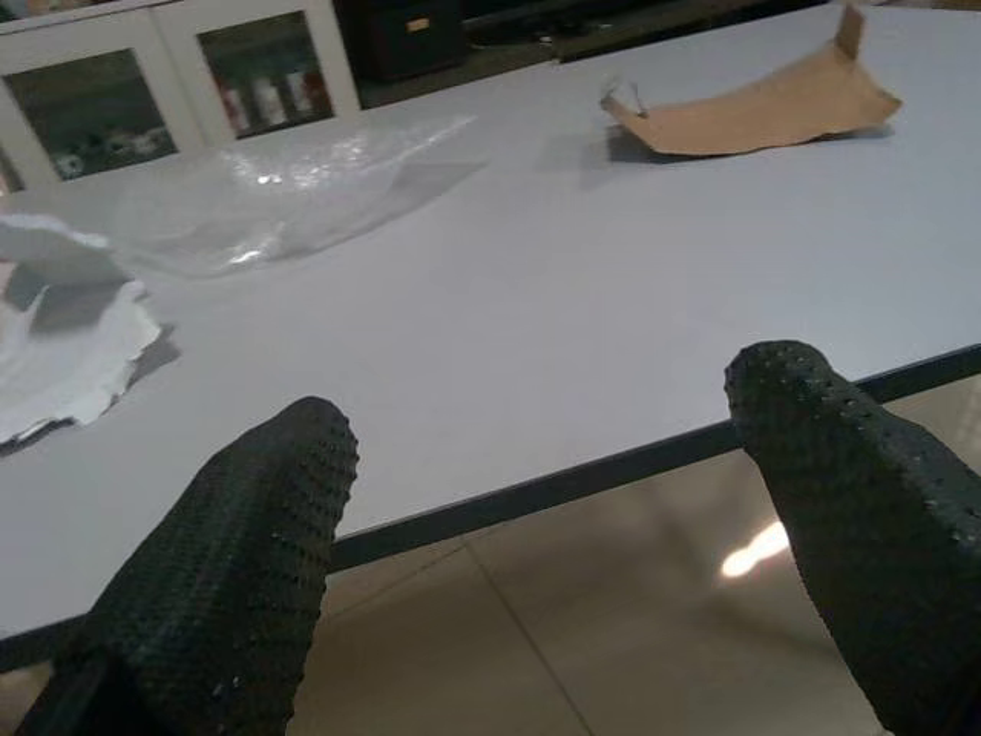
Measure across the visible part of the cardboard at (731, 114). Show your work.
Actual size: about 16.1 cm
Edges: (647, 145), (860, 67)
Size in pixels = sqrt((860 - 647)^2 + (145 - 67)^2) = 227 px
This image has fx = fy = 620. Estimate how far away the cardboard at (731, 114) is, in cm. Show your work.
Depth = focal length * actual size / size in pixels = 620 * 16.1 / 227 = 44.0 cm
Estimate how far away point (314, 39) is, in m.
1.182
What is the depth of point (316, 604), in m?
0.082
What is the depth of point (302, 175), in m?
0.483
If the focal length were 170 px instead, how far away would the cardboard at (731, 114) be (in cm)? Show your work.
Depth = focal length * actual size / size in pixels = 170 * 16.1 / 227 = 12.1 cm
